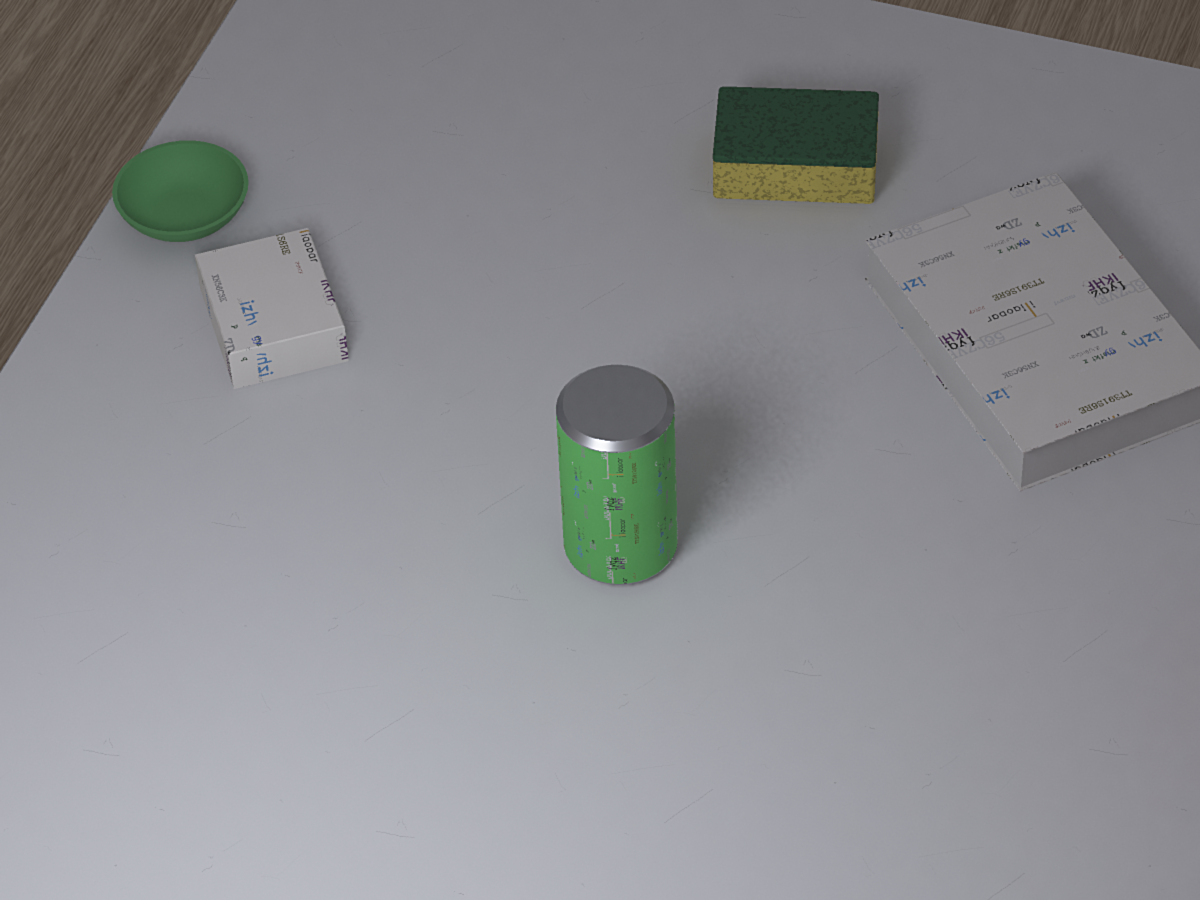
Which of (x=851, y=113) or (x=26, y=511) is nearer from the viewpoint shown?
(x=26, y=511)

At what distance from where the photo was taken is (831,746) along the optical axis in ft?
6.56

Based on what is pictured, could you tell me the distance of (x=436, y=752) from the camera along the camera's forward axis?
200.6 centimetres

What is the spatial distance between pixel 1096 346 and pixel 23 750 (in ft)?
2.20

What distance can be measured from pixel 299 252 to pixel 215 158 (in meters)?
0.12

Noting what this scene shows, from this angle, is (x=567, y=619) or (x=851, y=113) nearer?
(x=567, y=619)

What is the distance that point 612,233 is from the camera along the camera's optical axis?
2.28 m

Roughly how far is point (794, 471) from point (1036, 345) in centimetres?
16.3

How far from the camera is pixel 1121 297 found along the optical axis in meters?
2.18

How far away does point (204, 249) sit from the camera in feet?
7.47

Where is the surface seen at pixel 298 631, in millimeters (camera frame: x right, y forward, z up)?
(-172, 2067, -103)

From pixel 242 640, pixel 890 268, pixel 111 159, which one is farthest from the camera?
pixel 111 159

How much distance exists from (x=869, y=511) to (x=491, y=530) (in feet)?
0.72

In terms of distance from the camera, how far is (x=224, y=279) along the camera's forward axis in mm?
2214

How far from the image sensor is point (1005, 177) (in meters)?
2.30

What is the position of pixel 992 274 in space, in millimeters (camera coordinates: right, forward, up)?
(237, 2193, 106)

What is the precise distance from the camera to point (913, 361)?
2.19m
